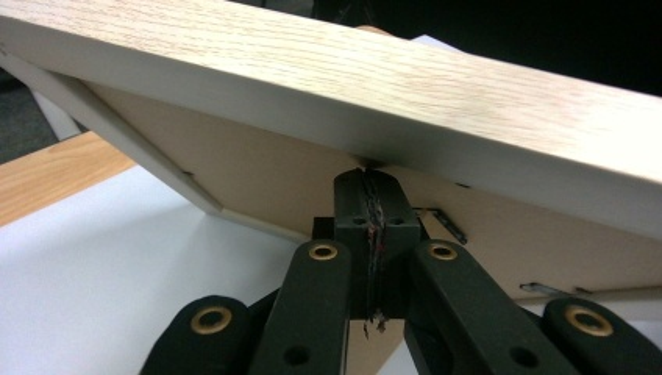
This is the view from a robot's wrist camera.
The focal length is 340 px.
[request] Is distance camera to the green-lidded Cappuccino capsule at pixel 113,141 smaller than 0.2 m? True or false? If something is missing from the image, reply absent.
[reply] absent
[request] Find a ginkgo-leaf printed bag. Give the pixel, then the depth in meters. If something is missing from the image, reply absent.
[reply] absent
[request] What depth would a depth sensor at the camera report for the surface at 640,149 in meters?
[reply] 0.069 m
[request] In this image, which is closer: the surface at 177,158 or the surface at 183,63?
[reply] the surface at 183,63
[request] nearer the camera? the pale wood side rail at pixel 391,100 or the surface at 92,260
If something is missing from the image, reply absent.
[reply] the pale wood side rail at pixel 391,100
